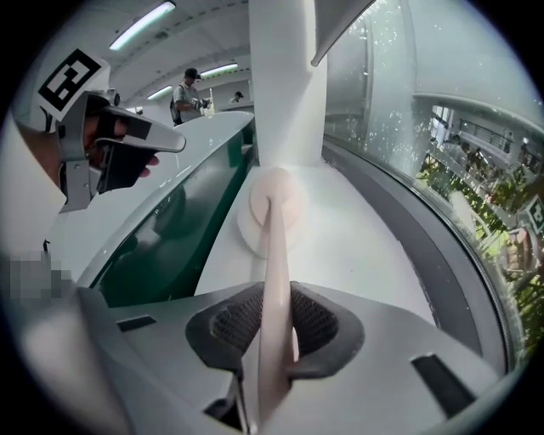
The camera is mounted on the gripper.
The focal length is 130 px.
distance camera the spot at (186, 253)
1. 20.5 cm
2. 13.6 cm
2. 13.6 cm
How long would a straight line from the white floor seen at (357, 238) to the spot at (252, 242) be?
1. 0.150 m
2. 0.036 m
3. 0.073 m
1. 0.150 m
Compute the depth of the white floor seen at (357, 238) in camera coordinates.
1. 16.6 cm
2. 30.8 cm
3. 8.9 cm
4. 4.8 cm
1. 16.6 cm
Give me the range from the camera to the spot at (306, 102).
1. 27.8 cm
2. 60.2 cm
1. 27.8 cm
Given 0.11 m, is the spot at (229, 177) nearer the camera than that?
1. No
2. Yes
1. No
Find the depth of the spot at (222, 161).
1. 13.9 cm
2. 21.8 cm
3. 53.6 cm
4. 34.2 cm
2. 21.8 cm
